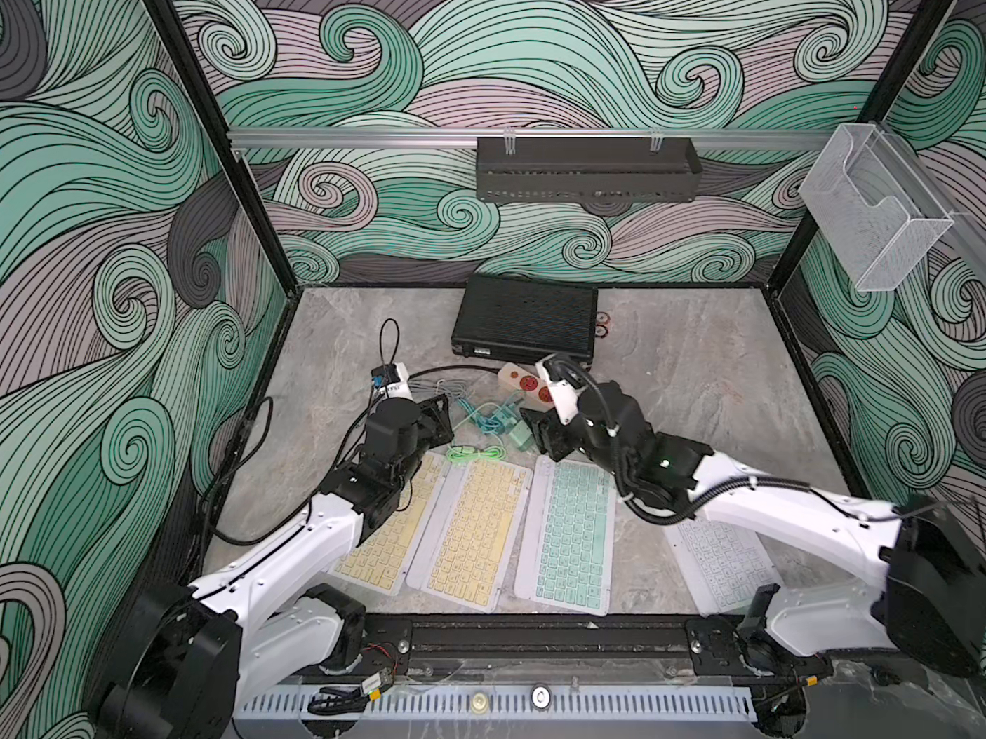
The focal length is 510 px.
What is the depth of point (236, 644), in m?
0.411
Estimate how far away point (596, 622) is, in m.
0.777
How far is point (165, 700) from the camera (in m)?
0.397
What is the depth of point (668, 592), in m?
0.803
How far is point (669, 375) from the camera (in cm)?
107.5
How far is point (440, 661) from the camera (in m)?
0.741
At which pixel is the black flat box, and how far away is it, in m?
(557, 315), 1.132 m
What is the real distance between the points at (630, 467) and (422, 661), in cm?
44.3
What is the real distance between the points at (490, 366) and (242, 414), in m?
0.525
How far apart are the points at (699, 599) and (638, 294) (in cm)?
66.2
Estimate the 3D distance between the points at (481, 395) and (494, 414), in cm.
7.8
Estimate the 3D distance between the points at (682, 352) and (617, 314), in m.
0.169
